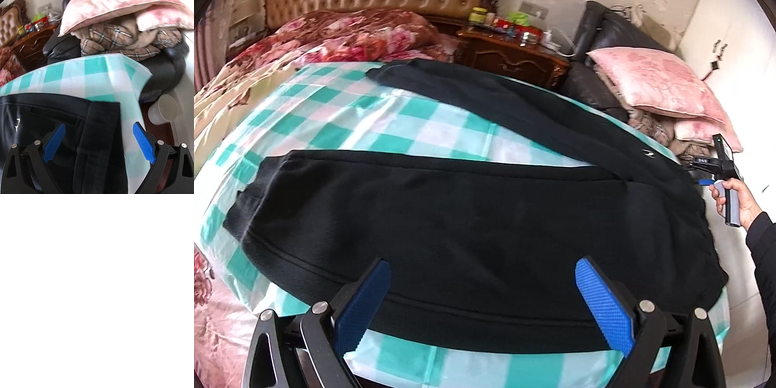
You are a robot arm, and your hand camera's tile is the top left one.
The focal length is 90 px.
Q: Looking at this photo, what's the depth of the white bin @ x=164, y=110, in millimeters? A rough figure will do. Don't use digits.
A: six hundred twenty-four millimetres
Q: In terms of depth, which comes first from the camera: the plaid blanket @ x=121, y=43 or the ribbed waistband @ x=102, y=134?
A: the ribbed waistband
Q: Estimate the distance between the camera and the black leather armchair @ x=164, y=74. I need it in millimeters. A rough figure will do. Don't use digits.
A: four hundred twenty-six millimetres
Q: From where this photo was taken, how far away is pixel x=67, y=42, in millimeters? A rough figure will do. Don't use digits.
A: three hundred forty millimetres
